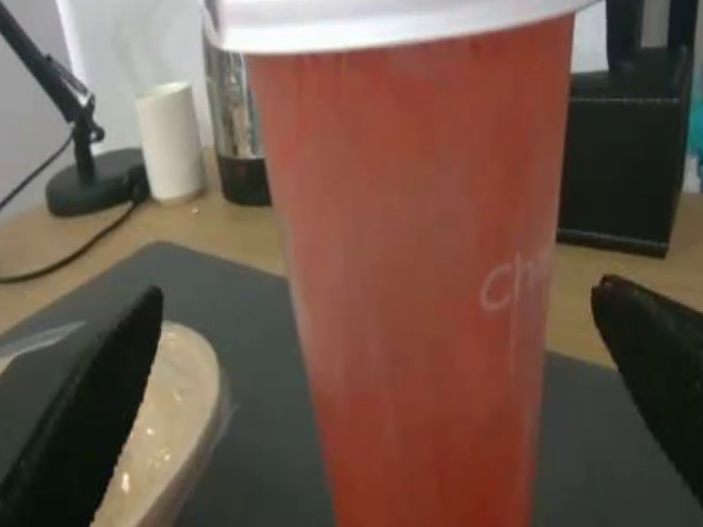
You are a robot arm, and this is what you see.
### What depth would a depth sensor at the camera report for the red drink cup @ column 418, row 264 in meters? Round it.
0.11 m

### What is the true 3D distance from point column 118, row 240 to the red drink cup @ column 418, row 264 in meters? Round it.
0.53 m

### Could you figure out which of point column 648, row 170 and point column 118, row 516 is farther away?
point column 648, row 170

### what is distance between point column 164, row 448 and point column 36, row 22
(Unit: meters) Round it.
0.99 m

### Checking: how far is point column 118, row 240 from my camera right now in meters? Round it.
0.57 m

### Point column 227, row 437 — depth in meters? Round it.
0.31 m

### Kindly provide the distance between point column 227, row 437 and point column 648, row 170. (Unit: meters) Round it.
0.31 m

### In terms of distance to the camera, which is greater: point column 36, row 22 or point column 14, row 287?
point column 36, row 22

